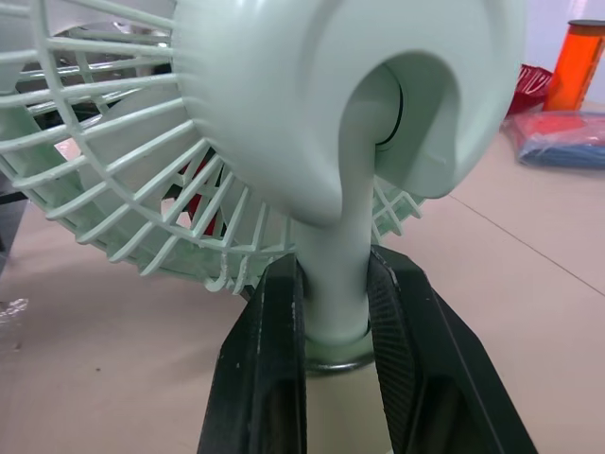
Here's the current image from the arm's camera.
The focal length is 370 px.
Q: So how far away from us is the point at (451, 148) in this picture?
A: 63 millimetres
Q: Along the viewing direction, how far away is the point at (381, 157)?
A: 75 millimetres
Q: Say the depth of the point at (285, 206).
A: 63 millimetres
